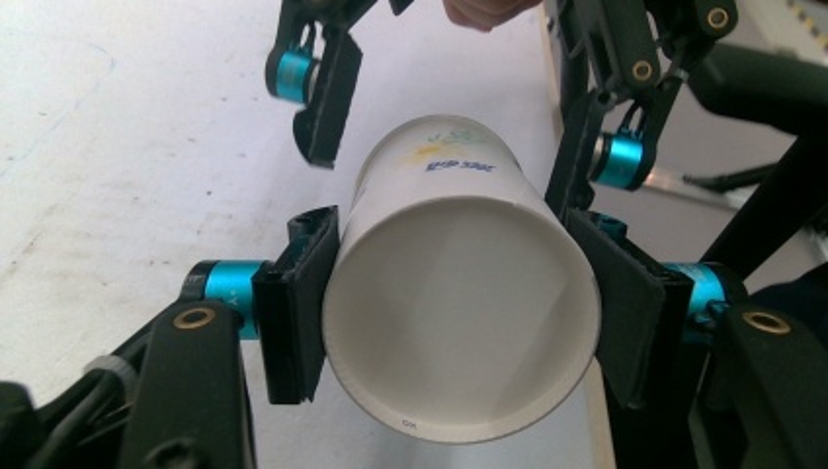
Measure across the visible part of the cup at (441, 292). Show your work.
Actual size ≈ 5.1 cm
Edge pixels: (334, 368), (551, 215)
Apparent size = √((551 − 334)² + (368 − 215)²) = 266 px
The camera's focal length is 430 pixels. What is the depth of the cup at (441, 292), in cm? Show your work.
Distance from the camera = focal length × actual size / apparent size = 430 × 5.1 / 266 = 8.2 cm
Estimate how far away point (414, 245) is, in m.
0.077
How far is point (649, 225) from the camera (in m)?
1.055
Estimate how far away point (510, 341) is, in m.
0.083
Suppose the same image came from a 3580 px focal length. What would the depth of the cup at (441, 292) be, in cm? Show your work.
Distance from the camera = focal length × actual size / apparent size = 3580 × 5.1 / 266 = 68.6 cm
